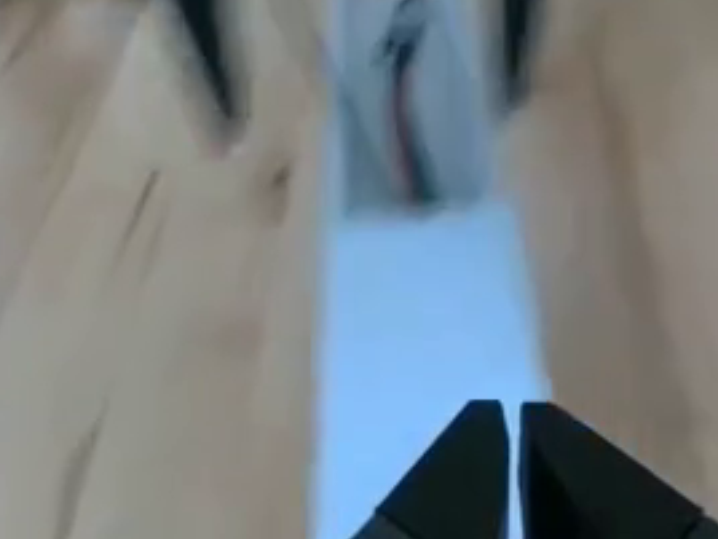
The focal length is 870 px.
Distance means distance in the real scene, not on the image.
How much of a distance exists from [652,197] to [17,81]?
0.939 ft

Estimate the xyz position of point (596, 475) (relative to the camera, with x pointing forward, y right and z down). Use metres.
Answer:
(0.080, 0.022, 0.020)

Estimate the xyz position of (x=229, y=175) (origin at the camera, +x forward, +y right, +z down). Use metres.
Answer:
(0.343, -0.049, -0.036)

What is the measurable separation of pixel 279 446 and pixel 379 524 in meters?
0.178

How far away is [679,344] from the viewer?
25.5 centimetres

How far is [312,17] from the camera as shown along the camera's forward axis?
0.429 meters

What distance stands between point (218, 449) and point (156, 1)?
0.939 feet

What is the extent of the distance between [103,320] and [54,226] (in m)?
0.058

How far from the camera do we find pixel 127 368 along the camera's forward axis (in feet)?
0.906

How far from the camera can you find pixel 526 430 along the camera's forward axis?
9.4 cm

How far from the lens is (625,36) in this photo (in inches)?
15.16

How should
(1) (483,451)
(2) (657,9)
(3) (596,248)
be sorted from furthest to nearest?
1. (2) (657,9)
2. (3) (596,248)
3. (1) (483,451)

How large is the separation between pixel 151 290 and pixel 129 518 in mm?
88

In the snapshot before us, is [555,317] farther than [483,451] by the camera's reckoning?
Yes

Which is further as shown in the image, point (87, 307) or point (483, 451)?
point (87, 307)

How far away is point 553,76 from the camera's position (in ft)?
1.209

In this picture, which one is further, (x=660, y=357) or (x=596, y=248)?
(x=596, y=248)

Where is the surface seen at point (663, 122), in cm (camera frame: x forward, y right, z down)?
(33.6, 11.9, -5.8)

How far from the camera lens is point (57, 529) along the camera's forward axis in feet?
0.777

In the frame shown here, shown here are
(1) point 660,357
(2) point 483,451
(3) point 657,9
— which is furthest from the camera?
(3) point 657,9

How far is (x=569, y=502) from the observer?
3.07 inches

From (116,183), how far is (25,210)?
3.5 centimetres

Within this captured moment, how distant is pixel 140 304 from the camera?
29.6cm
